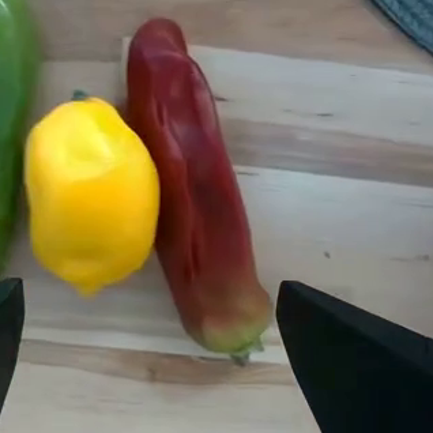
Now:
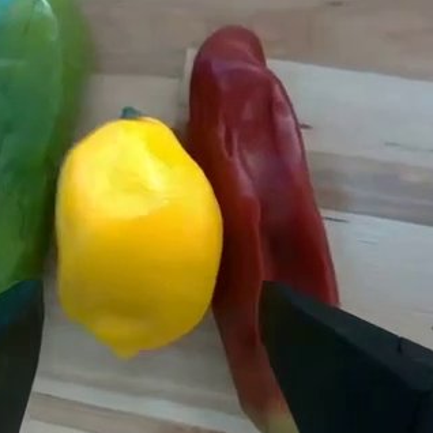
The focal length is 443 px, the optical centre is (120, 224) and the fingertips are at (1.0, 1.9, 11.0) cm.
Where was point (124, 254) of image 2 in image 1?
[84, 208]
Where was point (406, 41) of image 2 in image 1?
[294, 28]
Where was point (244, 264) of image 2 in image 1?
[177, 213]
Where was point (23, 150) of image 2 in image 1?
out of view
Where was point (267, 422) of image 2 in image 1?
[203, 336]
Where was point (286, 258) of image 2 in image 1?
[209, 207]
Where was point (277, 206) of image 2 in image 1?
[200, 165]
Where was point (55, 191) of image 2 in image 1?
[22, 163]
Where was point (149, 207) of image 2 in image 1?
[100, 171]
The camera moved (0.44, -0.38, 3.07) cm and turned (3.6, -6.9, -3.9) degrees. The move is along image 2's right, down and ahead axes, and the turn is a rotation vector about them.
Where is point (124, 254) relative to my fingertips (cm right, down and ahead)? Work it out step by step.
In image 1: (84, 208)
Lens distortion: small
Without the rotation = (84, 208) rotated by (-3.6, 6.9, 3.9) degrees = (138, 235)
Shift in y = 235 - 254 = -19 px
Pixels from centre = 235 - 224 = 11 px
Depth = (focal length * move down - pixels from centre * move ahead) / shift = (443 * (-0.38) - 11 * 3.07) / (-19) = (-168.34 - 33.77) / (-19) = -202.11 / (-19) = 10.6 cm
Right of the camera = (x - centre x) * depth / focal length = (124 - 120) * 10.6 / 443 = 0.1 cm
Down from the camera = (y - centre y) * depth / focal length = (254 - 224) * 10.6 / 443 = 0.7 cm
Offset = (right, down, depth) - fingertips = (0.1, 0.7, 10.6) - (1.0, 1.9, 11.0) = (-0.9, -1.2, -0.4) cm
Between the fingers? maybe
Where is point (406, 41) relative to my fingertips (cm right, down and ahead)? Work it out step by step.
In image 1: (294, 28)
Lens distortion: small
Without the rotation = (294, 28) rotated by (-3.6, 6.9, 3.9) degrees = (366, 65)
Shift in x = 366 - 406 = -40 px
Pixels from centre = 366 - 120 = 246 px
Depth = (focal length * move right - pixels from centre * move ahead) / shift = (443 * 0.44 - 246 * 3.07) / (-40) = (194.92 - 755.22) / (-40) = -560.3 / (-40) = 14.0 cm
Right of the camera ~ 9.2 cm
Down from the camera ~ -5.9 cm
Offset = (right, down, depth) - fingertips = (9.2, -5.9, 14.0) - (1.0, 1.9, 11.0) = (8.2, -7.8, 3.0) cm
Between the fingers? no
